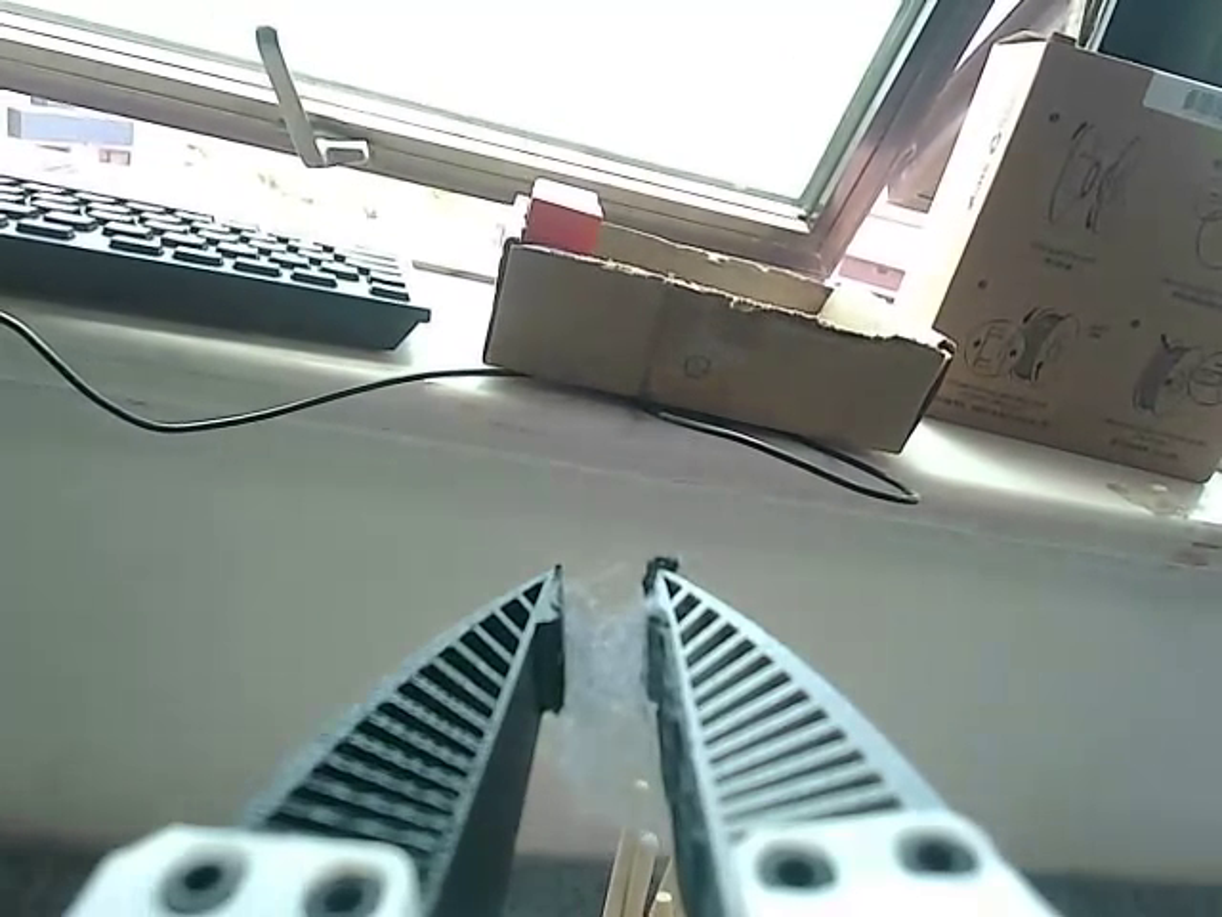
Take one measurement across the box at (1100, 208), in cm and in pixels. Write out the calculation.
Actual size: about 18.5 cm
Opposite edges: (1043, 441), (1136, 65)
Size in the image = sqrt((1136 - 1043)^2 + (441 - 65)^2) = 387 px
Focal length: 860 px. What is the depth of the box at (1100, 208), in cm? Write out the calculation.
Distance = focal length * actual size / size in the image = 860 * 18.5 / 387 = 41.1 cm
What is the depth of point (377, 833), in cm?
8.4
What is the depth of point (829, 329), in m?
0.339
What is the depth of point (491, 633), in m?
0.124
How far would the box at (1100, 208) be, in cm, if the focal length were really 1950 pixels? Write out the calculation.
Distance = focal length * actual size / size in the image = 1950 * 18.5 / 387 = 93.2 cm
